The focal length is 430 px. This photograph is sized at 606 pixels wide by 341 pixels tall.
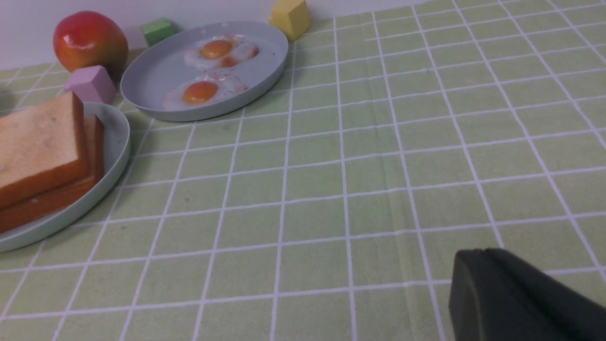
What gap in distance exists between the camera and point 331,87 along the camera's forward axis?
43.4 centimetres

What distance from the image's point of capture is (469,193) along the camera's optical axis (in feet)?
1.004

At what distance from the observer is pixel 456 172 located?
1.058ft

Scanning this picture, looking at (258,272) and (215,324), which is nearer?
(215,324)

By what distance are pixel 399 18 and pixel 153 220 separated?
36.7 centimetres

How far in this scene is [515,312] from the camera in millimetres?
85

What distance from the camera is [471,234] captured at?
0.922 ft

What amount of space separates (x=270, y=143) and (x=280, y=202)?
75 millimetres

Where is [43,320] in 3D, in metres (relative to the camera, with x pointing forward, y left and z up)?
(0.287, 0.179, -0.095)

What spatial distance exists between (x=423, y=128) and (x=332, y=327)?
192 millimetres

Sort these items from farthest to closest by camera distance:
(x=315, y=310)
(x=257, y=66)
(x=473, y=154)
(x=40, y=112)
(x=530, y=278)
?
(x=257, y=66), (x=40, y=112), (x=473, y=154), (x=315, y=310), (x=530, y=278)

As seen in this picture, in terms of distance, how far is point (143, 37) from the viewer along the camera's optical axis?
564mm

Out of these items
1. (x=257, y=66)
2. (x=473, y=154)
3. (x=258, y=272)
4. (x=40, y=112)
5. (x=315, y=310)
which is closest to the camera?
(x=315, y=310)

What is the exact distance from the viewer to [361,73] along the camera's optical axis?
0.443 metres

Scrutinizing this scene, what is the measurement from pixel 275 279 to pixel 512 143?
209 millimetres

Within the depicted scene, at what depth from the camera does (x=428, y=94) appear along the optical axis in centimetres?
39.8

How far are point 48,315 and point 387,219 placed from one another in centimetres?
23.9

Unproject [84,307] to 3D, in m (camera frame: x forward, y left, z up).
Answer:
(0.290, 0.153, -0.086)

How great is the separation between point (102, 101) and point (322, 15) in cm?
28.0

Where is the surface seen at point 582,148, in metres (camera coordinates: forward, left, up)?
(0.319, -0.200, 0.022)

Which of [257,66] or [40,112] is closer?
[40,112]

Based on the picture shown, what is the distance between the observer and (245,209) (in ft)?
1.083

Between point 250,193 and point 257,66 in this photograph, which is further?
point 257,66
